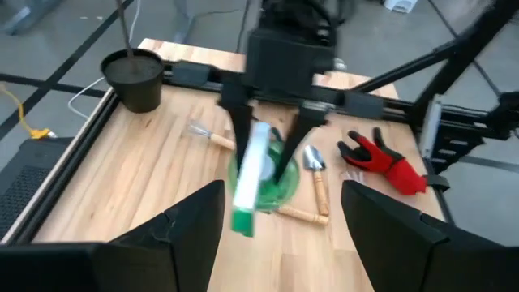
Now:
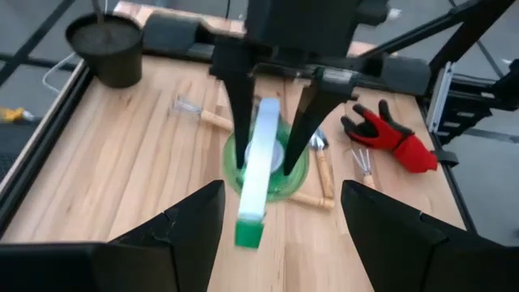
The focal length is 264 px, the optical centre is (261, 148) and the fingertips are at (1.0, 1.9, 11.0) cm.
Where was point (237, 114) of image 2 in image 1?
[237, 136]
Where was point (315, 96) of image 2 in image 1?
[296, 122]
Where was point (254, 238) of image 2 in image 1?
[247, 224]
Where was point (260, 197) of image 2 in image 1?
[254, 195]
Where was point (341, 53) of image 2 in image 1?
[308, 91]
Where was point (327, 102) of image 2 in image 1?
[304, 126]
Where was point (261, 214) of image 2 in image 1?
[252, 208]
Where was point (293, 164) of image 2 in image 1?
[280, 173]
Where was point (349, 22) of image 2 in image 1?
[308, 71]
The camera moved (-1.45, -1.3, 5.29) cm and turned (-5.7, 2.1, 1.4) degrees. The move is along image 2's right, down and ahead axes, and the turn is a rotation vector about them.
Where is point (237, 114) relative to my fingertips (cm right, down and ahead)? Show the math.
Match in image 1: (237, 136)
Lens distortion: small
With the camera's turn undone = (237, 136) rotated by (5.7, -2.1, -1.4) degrees = (226, 110)
Disparity in x = 226 − 237 = -11 px
Pixels from centre = 226 − 261 = -35 px
Depth = (focal length × move right − pixels from centre × move ahead) / disparity = (264 × (-1.45) − (-35) × 5.29) / (-11) = (-382.8 − (-185.15)) / (-11) = -197.65 / (-11) = 18.0 cm
Right of the camera = (x − centre x) × depth / focal length = (237 − 261) × 18.0 / 264 = -1.6 cm
Down from the camera = (y − centre y) × depth / focal length = (114 − 148) × 18.0 / 264 = -2.3 cm
Offset = (right, down, depth) − fingertips = (-1.6, -2.3, 18.0) − (1.0, 1.9, 11.0) = (-2.6, -4.2, 7.0) cm
If I closed now, would that point be between the fingertips? no
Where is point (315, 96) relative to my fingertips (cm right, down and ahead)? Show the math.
Match in image 1: (296, 122)
Lens distortion: small
With the camera's turn undone = (296, 122) rotated by (5.7, -2.1, -1.4) degrees = (286, 95)
Disparity in x = 286 − 315 = -29 px
Pixels from centre = 286 − 261 = 25 px
Depth = (focal length × move right − pixels from centre × move ahead) / disparity = (264 × (-1.45) − 25 × 5.29) / (-29) = (-382.8 − 132.25) / (-29) = -515.05 / (-29) = 17.8 cm
Right of the camera = (x − centre x) × depth / focal length = (315 − 261) × 17.8 / 264 = 3.6 cm
Down from the camera = (y − centre y) × depth / focal length = (96 − 148) × 17.8 / 264 = -3.5 cm
Offset = (right, down, depth) − fingertips = (3.6, -3.5, 17.8) − (1.0, 1.9, 11.0) = (2.6, -5.4, 6.8) cm
If I closed now, would that point be between the fingertips? no
